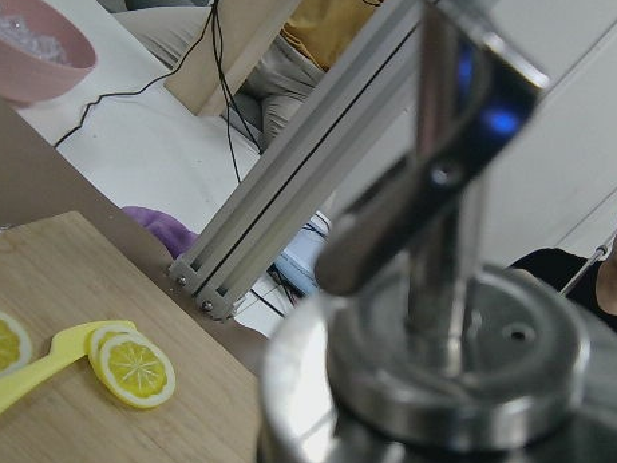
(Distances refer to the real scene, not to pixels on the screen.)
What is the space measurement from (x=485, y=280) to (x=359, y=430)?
0.171ft

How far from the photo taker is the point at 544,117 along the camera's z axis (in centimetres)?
220.8

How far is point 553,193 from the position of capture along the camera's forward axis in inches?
88.45

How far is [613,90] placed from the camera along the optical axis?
2125 millimetres

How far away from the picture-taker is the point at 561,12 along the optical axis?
84.37 inches

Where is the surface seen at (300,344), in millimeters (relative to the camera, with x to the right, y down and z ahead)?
(-2, 28, 155)

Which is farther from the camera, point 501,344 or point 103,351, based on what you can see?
point 103,351

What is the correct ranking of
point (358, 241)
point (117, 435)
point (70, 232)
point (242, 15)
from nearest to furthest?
point (358, 241)
point (117, 435)
point (70, 232)
point (242, 15)

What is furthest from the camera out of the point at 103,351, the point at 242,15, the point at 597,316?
the point at 597,316

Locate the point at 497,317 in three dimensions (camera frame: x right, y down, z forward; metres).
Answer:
(0.045, 0.021, 0.145)

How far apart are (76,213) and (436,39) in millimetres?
469

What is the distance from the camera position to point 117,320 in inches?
18.21

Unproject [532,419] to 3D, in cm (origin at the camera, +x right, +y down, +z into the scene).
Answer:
(4.6, 3.9, 12.3)

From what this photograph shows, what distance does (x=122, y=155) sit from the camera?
0.93 meters

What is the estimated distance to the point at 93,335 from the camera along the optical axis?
0.42 m

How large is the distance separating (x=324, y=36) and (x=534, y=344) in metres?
1.53

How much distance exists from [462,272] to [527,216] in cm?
230.1

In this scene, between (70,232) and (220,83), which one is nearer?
(70,232)

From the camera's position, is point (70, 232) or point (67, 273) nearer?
point (67, 273)

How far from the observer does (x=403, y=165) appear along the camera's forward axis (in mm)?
128

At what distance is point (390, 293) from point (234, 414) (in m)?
0.34

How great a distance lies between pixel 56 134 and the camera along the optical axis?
851 millimetres

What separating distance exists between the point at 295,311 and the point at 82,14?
1241mm
